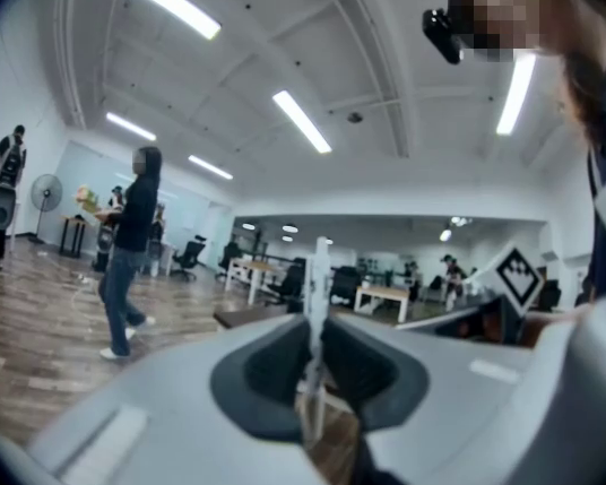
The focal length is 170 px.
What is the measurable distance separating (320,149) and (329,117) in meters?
0.804

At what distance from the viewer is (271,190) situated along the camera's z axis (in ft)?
15.397

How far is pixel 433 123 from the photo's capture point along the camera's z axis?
1.935 meters

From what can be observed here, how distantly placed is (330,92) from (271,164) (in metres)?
2.992

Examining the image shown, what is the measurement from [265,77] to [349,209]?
9.148 ft

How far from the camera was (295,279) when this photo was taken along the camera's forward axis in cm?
305.2

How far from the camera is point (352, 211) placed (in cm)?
318.8

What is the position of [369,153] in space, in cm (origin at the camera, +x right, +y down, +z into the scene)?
(141.6, -192.8, 322.5)

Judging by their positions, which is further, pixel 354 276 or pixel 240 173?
pixel 240 173

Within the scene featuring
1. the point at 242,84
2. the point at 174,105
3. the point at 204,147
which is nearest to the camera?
the point at 242,84

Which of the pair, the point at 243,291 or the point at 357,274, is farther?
the point at 243,291

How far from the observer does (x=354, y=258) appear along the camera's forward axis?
522.9 cm

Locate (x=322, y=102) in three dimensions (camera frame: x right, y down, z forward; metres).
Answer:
(0.300, -2.335, 2.305)

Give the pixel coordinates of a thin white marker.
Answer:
(320, 277)

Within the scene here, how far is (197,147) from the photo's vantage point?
4.086 m

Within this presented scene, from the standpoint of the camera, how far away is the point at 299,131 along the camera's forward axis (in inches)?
125.06

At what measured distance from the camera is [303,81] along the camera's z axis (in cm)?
192.5

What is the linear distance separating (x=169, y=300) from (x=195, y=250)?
1.592 meters
